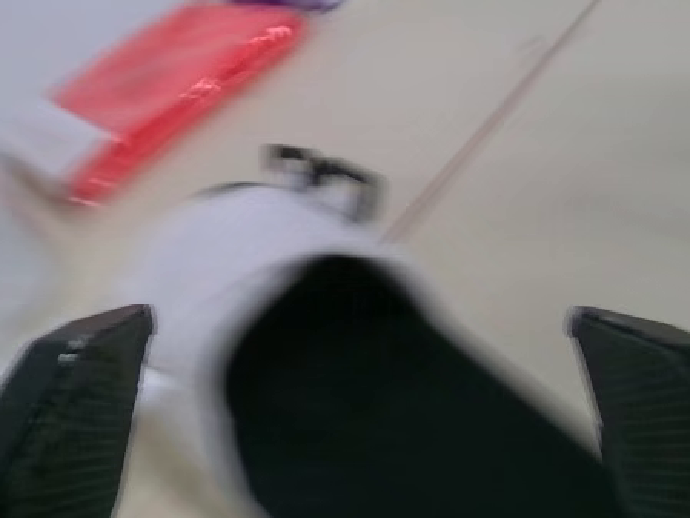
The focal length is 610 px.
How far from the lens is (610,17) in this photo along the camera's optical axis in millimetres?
308

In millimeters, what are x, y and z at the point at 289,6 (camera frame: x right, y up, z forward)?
(-43, 192, 466)

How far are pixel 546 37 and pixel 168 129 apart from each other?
235 mm

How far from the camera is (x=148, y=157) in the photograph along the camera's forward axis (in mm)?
392

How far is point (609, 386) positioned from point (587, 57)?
0.243m

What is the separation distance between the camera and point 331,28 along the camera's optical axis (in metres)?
0.427

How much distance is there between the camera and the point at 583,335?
0.101 metres

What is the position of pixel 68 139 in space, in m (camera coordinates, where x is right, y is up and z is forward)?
(-0.201, 0.087, 0.430)

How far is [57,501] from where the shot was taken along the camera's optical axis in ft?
0.203

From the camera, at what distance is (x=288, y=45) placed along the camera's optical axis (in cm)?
42.2

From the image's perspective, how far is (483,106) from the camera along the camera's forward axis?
0.297m

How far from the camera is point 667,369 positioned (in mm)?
76

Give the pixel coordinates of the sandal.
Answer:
(215, 242)
